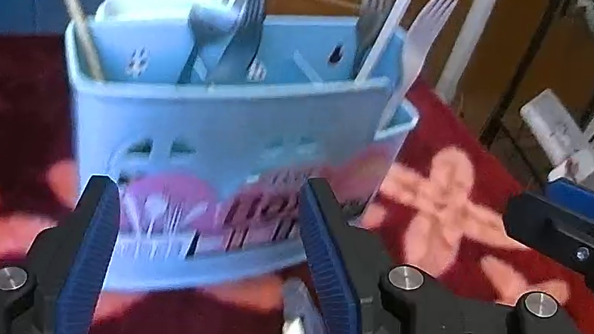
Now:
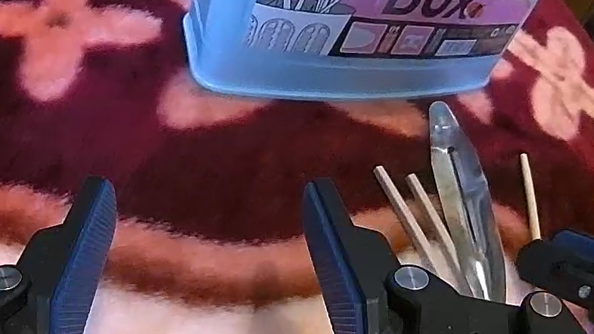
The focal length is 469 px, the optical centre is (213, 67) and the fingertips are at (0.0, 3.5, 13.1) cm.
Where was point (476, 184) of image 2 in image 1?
out of view
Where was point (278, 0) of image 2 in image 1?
[132, 230]
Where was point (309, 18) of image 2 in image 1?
[161, 239]
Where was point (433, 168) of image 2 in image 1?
out of view
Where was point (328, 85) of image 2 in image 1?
[195, 273]
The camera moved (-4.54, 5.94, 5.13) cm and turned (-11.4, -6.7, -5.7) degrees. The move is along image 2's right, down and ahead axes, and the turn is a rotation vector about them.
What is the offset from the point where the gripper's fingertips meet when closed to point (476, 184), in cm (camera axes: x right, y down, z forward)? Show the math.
In image 1: out of view, so can't triangulate
Depth by eye ≈ 17.6 cm
Right of the camera ≈ 11.4 cm
Down from the camera ≈ 5.1 cm
Offset = (right, down, depth) - fingertips = (11.4, 5.1, 17.6) - (0.0, 3.5, 13.1) = (11.4, 1.6, 4.5) cm
Between the fingers? no
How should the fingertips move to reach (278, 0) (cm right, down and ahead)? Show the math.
In image 1: (132, 230)
Lens distortion: too large to triangulate
Depth by eye ≈ 18.4 cm
Right of the camera = (x - centre x) · depth / focal length = (278 - 213) · 18.4 / 469 = 2.6 cm
Down from the camera = (y - centre y) · depth / focal length = (0 - 67) · 18.4 / 469 = -2.6 cm
Offset = (right, down, depth) - fingertips = (2.6, -2.6, 18.4) - (0.0, 3.5, 13.1) = (2.6, -6.1, 5.3) cm
Between the fingers? no
